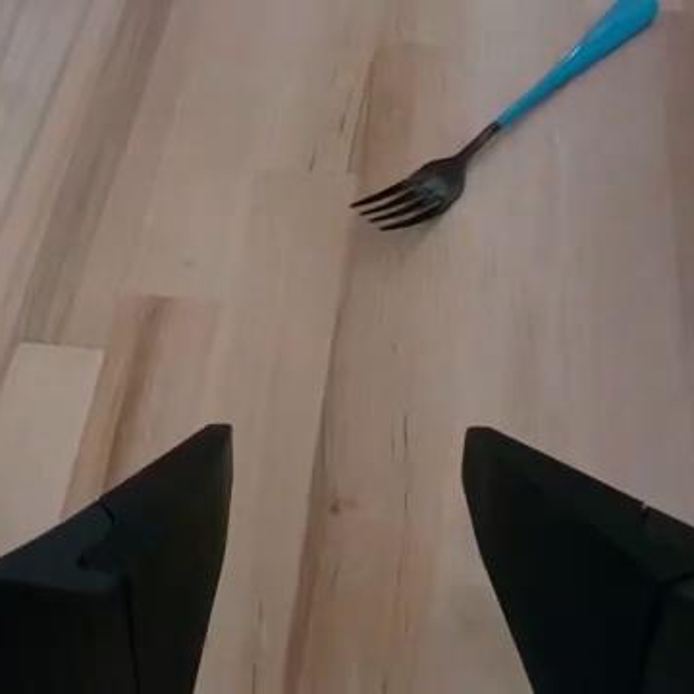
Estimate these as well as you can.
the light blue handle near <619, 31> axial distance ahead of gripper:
20.7 cm
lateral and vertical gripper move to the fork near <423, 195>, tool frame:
4.0 cm right; 2.9 cm up
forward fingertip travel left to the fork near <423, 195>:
16.7 cm
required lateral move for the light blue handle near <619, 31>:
Right
